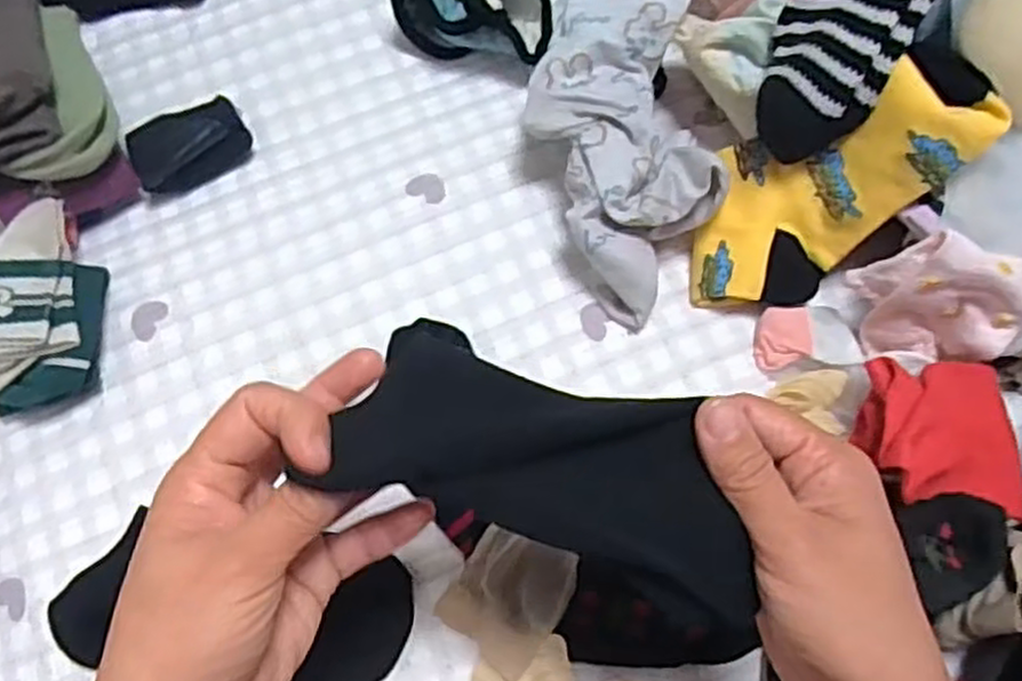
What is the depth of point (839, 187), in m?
0.442
